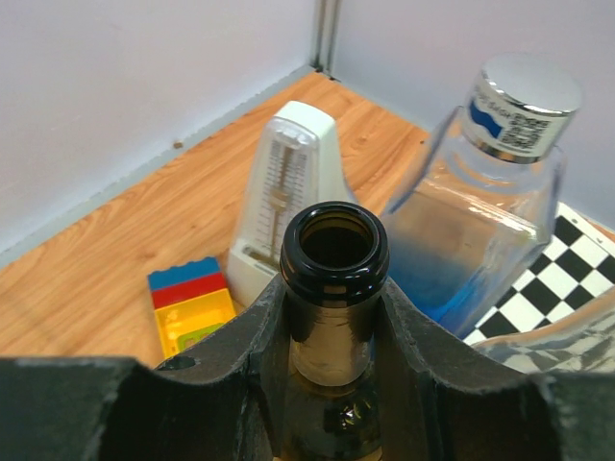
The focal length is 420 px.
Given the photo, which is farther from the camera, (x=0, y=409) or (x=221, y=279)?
(x=221, y=279)

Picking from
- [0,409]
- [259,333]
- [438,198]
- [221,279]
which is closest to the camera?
[0,409]

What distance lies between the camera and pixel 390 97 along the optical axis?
2.243 feet

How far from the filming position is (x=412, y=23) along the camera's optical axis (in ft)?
1.92

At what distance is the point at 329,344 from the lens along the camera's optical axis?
8.6 cm

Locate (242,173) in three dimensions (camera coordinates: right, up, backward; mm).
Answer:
(-79, 70, -519)

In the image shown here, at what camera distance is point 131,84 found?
0.46m

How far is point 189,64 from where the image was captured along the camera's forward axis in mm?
506

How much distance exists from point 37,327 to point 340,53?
572 millimetres

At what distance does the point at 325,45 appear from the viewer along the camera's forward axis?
684 millimetres

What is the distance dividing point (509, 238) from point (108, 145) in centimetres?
45.5

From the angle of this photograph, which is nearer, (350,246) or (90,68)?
(350,246)

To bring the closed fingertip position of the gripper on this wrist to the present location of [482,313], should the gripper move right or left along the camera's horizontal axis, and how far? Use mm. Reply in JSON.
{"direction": "right", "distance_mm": 72}

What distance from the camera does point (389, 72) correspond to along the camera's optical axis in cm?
65.7

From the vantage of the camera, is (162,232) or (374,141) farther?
(374,141)

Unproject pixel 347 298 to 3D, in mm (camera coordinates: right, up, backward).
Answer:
(10, -17, -104)

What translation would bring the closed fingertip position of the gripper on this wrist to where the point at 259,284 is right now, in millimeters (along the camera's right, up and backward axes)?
(-51, -29, -221)

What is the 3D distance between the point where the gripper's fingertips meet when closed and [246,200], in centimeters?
19.9

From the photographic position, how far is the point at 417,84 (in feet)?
2.10

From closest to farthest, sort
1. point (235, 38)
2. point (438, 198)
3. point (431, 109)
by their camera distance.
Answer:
point (438, 198) < point (235, 38) < point (431, 109)

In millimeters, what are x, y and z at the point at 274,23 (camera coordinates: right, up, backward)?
(-45, 290, -586)

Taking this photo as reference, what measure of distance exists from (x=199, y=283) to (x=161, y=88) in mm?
247

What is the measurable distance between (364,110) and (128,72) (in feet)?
1.06

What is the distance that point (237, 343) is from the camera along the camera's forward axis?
8.7cm

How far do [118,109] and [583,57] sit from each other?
54.1 centimetres

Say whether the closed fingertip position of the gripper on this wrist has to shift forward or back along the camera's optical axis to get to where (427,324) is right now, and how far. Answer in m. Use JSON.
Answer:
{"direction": "back", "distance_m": 0.055}

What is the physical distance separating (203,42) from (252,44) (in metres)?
0.09
